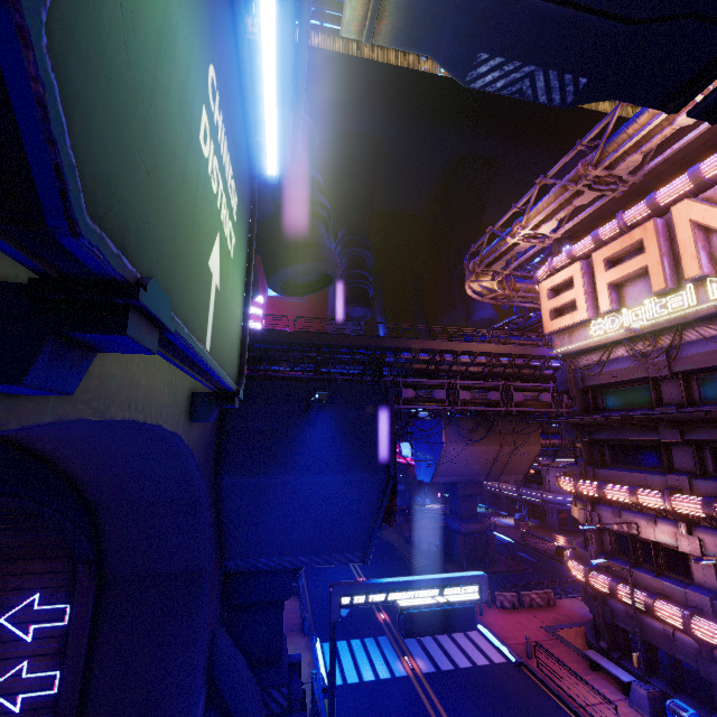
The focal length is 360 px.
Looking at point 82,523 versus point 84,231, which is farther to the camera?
point 82,523

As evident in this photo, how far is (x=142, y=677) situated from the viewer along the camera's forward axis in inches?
344

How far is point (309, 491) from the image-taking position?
1055cm

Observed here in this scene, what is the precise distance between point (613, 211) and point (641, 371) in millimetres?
11886

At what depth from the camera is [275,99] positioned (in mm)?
6855

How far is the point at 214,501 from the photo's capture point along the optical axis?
31.8 feet

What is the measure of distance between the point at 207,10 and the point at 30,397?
4369 millimetres

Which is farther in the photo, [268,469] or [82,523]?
[268,469]

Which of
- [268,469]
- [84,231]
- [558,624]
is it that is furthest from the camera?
[558,624]

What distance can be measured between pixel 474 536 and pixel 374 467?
28965mm

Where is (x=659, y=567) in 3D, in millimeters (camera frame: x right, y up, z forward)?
(14330, -9953, 17078)

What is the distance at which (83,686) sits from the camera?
27.5 feet

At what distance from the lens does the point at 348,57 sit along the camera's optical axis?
65.0 m

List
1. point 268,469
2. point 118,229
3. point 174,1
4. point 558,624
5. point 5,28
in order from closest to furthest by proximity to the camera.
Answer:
point 5,28 < point 118,229 < point 174,1 < point 268,469 < point 558,624

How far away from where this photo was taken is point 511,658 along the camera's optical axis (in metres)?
19.7

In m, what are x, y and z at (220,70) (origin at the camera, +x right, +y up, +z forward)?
(-1.81, 3.77, 4.69)

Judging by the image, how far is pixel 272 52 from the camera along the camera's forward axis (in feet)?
19.7

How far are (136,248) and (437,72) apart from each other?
89370 millimetres

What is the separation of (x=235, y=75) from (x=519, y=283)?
29.9 meters

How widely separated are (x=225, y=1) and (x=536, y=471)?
56954 mm

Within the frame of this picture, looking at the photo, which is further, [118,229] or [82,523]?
[82,523]

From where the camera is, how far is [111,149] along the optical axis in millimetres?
1995

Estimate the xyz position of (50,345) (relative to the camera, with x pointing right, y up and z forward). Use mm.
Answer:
(-1649, 69, 1923)
